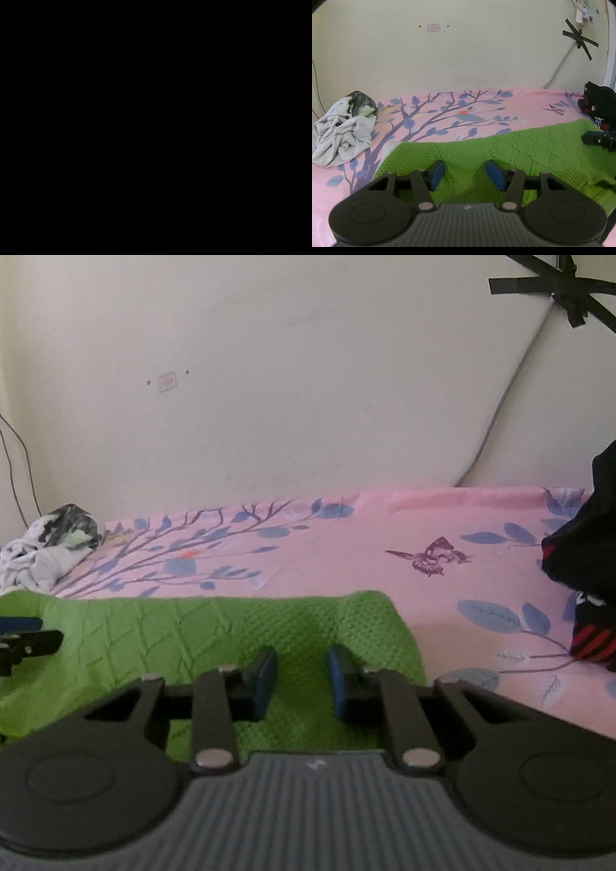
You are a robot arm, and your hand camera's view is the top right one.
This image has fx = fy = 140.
The Euclidean distance from the cream wall at <464, 56> to the spot at pixel <538, 112> measures 26.8cm.
From the lens, the spot at pixel <476, 141> is about 17.4cm away.
The depth at the cream wall at <464, 56> is 38.1cm.
As for the spot at pixel <544, 37> and the spot at pixel <465, 201>, the farther away is the spot at pixel <544, 37>.
A string stretched from the pink bedsheet at <530, 108> to the spot at pixel <398, 38> would measure 44.5cm.
The pink bedsheet at <530, 108> sits 36.9cm from the camera.
The spot at pixel <503, 19> and the spot at pixel <469, 8> sit about 10.6cm from each other.
